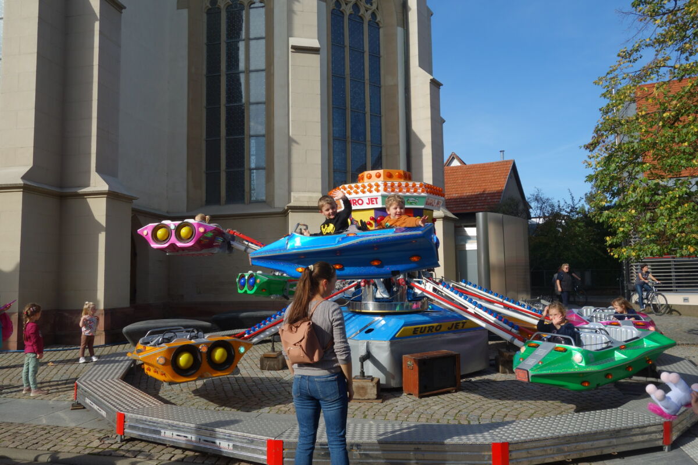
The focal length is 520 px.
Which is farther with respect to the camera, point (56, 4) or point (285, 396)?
point (56, 4)

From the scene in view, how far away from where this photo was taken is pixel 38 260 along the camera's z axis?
1167 cm

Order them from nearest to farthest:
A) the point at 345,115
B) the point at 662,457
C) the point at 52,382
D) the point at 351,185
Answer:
1. the point at 662,457
2. the point at 52,382
3. the point at 351,185
4. the point at 345,115

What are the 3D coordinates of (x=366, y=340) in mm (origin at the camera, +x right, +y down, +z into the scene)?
(247, 1500, 7270)

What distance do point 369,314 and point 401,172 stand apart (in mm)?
4212

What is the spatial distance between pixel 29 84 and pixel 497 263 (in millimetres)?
14054

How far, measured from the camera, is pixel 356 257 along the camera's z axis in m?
6.66

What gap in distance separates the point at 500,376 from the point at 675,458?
3665mm

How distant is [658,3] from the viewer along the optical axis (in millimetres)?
10297

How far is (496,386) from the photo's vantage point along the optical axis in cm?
743

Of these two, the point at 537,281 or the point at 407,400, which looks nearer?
the point at 407,400

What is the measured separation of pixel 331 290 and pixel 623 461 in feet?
9.94

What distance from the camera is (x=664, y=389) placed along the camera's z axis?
6.33m

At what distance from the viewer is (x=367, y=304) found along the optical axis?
8.02 meters

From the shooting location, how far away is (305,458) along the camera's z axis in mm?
3621

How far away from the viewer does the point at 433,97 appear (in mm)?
18500

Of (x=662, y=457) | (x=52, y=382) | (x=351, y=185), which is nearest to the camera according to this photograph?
(x=662, y=457)

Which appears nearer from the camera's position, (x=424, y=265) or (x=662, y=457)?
(x=662, y=457)

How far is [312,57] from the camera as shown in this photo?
15.7m

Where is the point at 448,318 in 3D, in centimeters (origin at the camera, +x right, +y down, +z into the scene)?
(152, 132, 799)

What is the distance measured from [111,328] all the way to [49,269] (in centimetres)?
195

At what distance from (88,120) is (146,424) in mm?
9717

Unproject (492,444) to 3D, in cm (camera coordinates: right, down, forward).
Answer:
(113, 168, 412)
